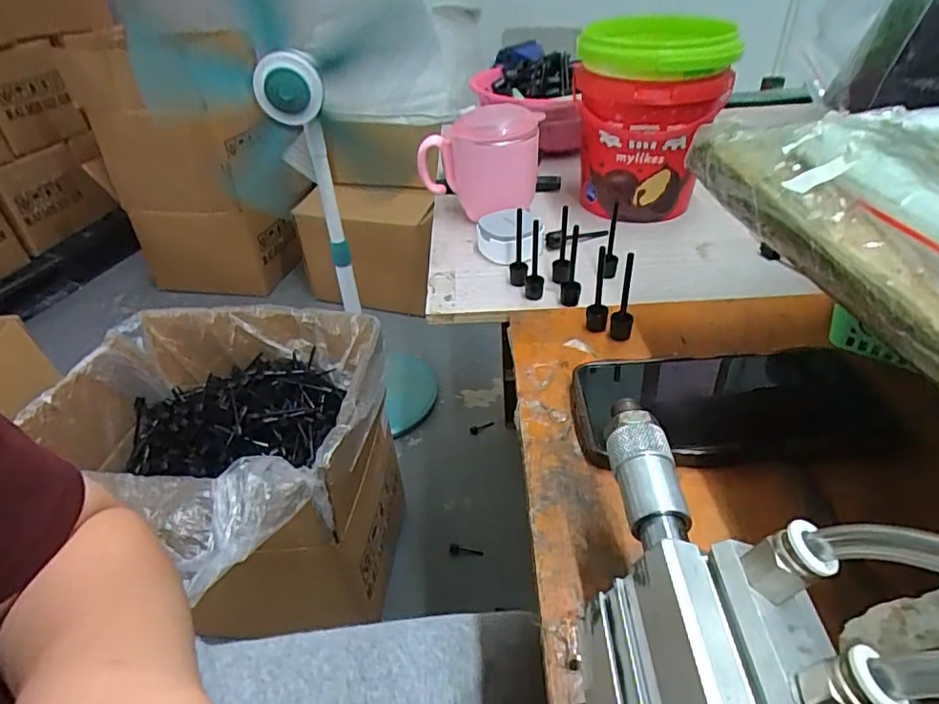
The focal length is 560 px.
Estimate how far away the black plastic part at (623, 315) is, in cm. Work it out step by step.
Opposite edges: (629, 252), (620, 341)
Physical size ≈ 5.9 cm
Apparent size = √((629 − 620)² + (341 − 252)²) = 89 px
Distance from the camera = focal length × physical size ÷ apparent size = 560 × 5.9 ÷ 89 = 37.1 cm
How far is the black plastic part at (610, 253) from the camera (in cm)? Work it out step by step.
Opposite edges: (618, 202), (609, 279)
Physical size ≈ 6.2 cm
Apparent size = √((618 − 609)² + (279 − 202)²) = 78 px
Distance from the camera = focal length × physical size ÷ apparent size = 560 × 6.2 ÷ 78 = 44.5 cm
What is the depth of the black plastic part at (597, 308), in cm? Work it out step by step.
Opposite edges: (603, 246), (595, 333)
Physical size ≈ 5.9 cm
Apparent size = √((603 − 595)² + (333 − 246)²) = 87 px
Distance from the camera = focal length × physical size ÷ apparent size = 560 × 5.9 ÷ 87 = 38.0 cm
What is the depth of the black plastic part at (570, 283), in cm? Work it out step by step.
Opposite edges: (577, 224), (569, 307)
Physical size ≈ 6.2 cm
Apparent size = √((577 − 569)² + (307 − 224)²) = 83 px
Distance from the camera = focal length × physical size ÷ apparent size = 560 × 6.2 ÷ 83 = 41.8 cm
